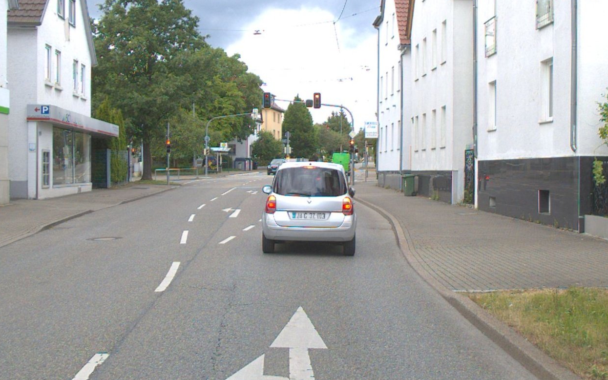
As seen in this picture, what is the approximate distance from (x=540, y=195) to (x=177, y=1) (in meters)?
44.0

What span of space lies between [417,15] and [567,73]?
60.4 feet

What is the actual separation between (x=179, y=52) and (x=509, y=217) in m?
46.7

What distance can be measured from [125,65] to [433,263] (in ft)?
149

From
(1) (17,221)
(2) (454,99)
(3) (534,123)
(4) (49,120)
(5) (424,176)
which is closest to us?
(3) (534,123)

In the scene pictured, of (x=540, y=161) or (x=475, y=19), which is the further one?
(x=475, y=19)

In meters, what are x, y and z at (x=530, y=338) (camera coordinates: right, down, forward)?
(1.94, 1.21, 6.80)

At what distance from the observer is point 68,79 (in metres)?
35.4

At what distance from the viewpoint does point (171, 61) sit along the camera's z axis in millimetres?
57653

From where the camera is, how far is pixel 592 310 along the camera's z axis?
7.96 m

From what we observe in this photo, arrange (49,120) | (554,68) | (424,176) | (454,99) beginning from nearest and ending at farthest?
1. (554,68)
2. (454,99)
3. (49,120)
4. (424,176)

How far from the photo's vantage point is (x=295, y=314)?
821 centimetres

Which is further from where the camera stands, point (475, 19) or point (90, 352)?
point (475, 19)

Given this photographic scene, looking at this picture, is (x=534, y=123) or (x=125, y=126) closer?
(x=534, y=123)

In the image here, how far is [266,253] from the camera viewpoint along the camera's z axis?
44.6 ft

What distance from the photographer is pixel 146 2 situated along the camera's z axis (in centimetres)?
5835

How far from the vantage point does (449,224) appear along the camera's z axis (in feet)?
64.5

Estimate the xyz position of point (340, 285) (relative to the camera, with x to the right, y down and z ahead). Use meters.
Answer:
(0.48, 1.19, 10.40)

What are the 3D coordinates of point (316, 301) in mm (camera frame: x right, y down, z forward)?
(146, 1208, 9035)

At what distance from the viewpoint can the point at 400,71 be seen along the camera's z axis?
41630 mm

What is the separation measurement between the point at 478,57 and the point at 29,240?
48.6 feet

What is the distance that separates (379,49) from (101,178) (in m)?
18.5

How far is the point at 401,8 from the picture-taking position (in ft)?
135
